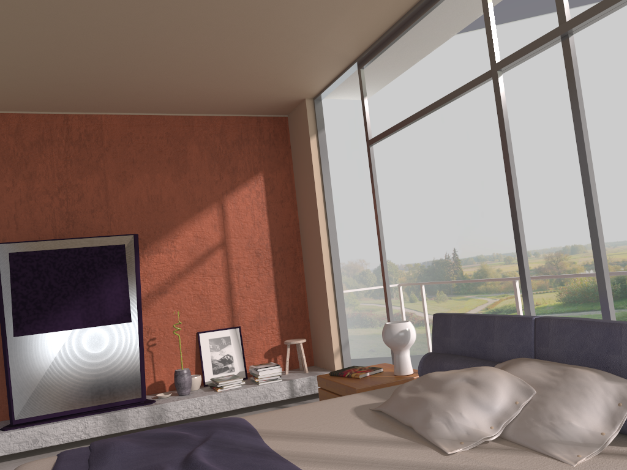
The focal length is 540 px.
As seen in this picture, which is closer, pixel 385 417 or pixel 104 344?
pixel 385 417

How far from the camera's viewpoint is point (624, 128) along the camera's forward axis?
20046 millimetres

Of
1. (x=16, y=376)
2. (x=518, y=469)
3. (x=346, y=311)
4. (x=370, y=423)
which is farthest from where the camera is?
(x=346, y=311)

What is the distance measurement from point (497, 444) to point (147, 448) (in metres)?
1.46

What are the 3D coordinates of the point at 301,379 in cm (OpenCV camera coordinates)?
(-12, 145, 542)

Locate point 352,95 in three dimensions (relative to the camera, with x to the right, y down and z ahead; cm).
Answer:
(42, -151, 588)

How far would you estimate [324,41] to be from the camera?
4.44 m

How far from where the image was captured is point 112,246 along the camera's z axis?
5.07m

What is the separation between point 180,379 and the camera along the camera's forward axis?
5154 millimetres

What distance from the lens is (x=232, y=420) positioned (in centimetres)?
274

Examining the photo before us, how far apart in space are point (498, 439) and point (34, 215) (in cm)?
471

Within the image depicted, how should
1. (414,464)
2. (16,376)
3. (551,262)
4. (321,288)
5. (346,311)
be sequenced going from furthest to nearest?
(346,311) → (551,262) → (321,288) → (16,376) → (414,464)

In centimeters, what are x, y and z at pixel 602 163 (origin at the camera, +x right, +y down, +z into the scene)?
(1077, -266, 2022)

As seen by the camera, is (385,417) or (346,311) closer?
(385,417)

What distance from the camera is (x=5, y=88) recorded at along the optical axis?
4675mm

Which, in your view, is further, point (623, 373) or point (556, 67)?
point (556, 67)

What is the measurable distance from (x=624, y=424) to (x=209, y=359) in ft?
14.2

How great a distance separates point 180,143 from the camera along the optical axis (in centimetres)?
582

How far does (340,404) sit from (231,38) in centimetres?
285

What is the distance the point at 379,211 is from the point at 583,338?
266 centimetres

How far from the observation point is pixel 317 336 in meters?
5.96

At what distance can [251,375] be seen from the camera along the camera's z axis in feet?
19.1

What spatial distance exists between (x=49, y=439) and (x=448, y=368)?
3517mm
